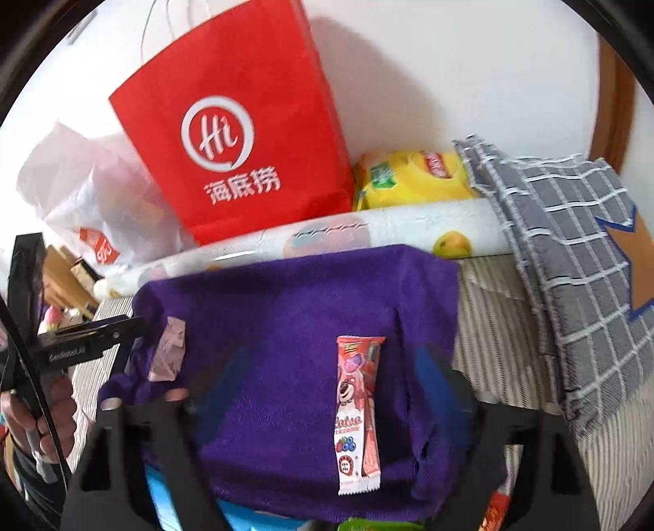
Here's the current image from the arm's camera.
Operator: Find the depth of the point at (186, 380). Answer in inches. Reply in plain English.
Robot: The camera sees the point at (186, 380) at a depth of 8.1 inches.
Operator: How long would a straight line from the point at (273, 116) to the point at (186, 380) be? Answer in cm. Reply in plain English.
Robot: The real-world distance between the point at (273, 116) and the point at (186, 380) is approximately 26.1 centimetres.
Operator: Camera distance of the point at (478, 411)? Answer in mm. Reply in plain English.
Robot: Along the camera's viewing axis, the point at (478, 411) is 66 millimetres out.
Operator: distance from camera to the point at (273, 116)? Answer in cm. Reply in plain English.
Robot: Relative to the camera, the point at (273, 116) sits at a depth of 18.3 centimetres.
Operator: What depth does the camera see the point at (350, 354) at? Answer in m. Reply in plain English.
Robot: Measured from the camera, the point at (350, 354) is 0.176 metres away.
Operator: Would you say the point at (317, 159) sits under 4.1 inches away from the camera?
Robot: nope
